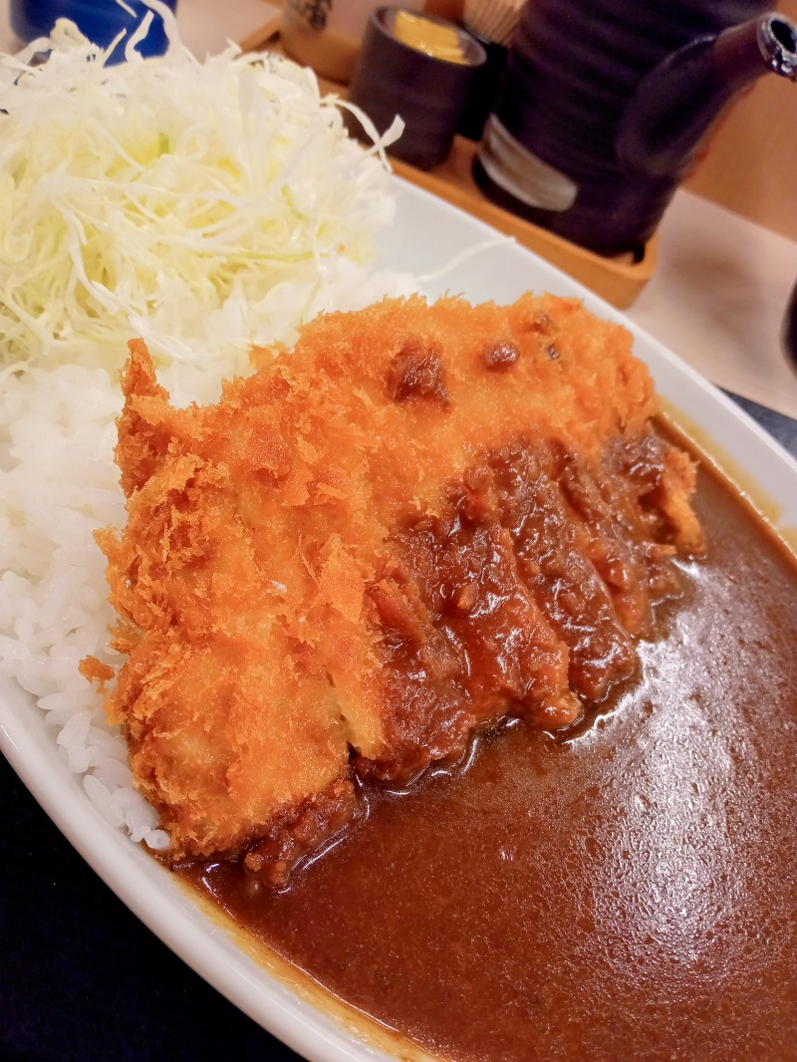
Quick one: is the small black cup at [412, 89] under 3 cm wide?
A. No
B. Yes
A.
What's the depth of the wooden tray at [521, 229] in this frame?
A. 26.4 cm
B. 47.2 cm
C. 14.7 cm
D. 84.4 cm
B.
At what distance from the camera does the small black cup at [412, 89] appear?
A. 45.3 cm
B. 29.3 cm
A.
